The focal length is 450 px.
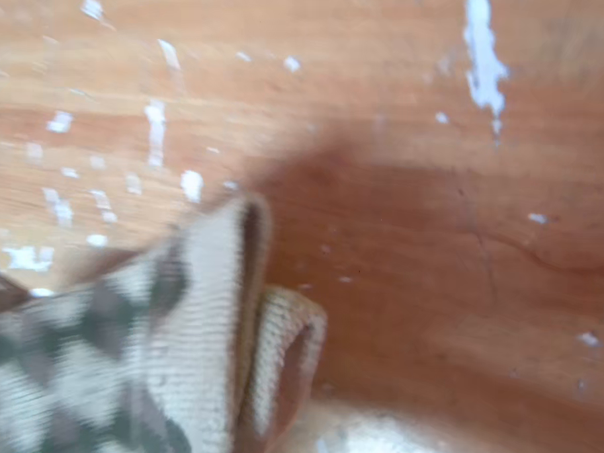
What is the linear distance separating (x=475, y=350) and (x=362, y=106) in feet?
0.216

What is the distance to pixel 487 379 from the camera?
11.9 cm

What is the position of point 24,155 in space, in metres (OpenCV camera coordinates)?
(-0.126, -0.030, 0.184)

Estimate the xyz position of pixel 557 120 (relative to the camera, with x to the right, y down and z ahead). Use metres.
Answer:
(0.056, -0.022, 0.112)

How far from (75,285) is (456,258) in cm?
14.2

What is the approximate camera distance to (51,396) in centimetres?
16.3

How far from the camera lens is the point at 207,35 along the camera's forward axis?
146mm

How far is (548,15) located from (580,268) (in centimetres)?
5.4

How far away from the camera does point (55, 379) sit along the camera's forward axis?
0.163 metres

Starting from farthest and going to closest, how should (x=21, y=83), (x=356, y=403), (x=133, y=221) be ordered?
(x=21, y=83)
(x=133, y=221)
(x=356, y=403)

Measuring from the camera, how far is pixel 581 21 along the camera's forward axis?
0.361ft

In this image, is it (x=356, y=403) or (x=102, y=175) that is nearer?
(x=356, y=403)

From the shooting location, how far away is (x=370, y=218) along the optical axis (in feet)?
0.420

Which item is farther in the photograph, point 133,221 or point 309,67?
point 133,221

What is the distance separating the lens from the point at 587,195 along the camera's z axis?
0.362 ft

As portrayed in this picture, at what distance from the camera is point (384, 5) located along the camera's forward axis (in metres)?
0.125

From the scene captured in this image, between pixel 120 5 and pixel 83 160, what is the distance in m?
0.057

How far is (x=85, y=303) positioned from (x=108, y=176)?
0.047 meters

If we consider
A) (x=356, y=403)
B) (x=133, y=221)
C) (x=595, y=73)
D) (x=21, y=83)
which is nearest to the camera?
(x=595, y=73)

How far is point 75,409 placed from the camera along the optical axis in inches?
6.28

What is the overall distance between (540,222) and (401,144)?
0.036m

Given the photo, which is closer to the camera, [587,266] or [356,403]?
[587,266]

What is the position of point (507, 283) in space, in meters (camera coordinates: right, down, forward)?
(0.048, 0.013, 0.116)
